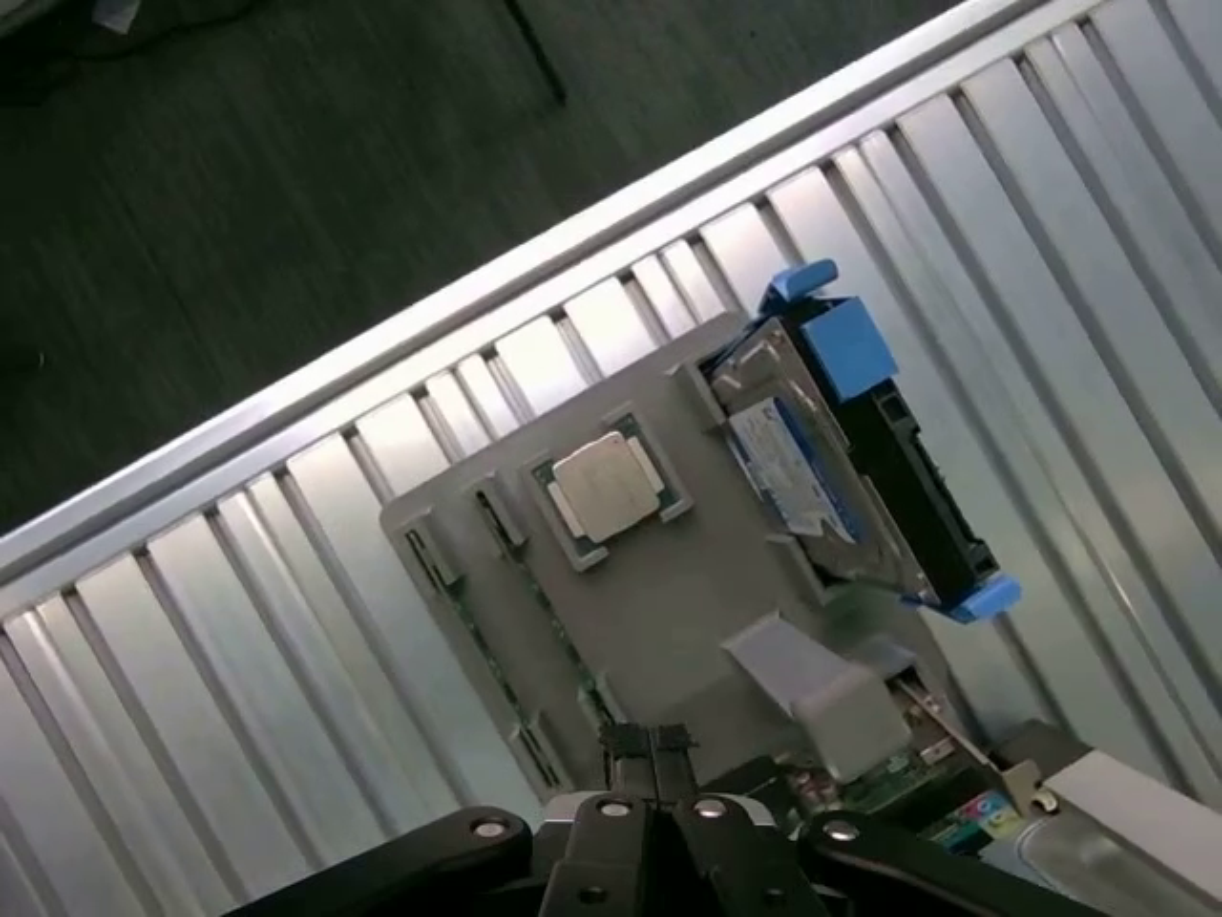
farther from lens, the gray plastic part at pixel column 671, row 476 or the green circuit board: gray plastic part
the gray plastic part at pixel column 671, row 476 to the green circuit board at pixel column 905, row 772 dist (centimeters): 16.0
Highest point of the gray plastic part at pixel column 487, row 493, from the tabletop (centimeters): 3.2
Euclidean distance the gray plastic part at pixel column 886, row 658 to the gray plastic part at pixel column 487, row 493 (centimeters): 19.9
